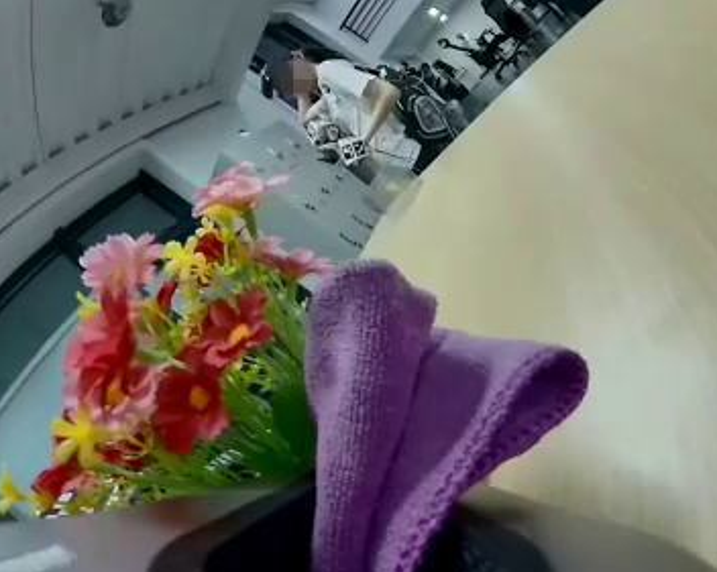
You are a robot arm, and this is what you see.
Ranking the spot at (512,141) and the spot at (178,133) by depth, the farther comes out as the spot at (178,133).
As for the spot at (286,131) and the spot at (559,243), the farther away is the spot at (286,131).
The camera is separated from the spot at (200,169) by 8 feet.
The distance between the lens and the spot at (304,194) is 8 feet.
The scene depth at the spot at (314,194) is 8 feet.
The spot at (178,133) lies at a distance from the spot at (304,194) of about 5 feet.
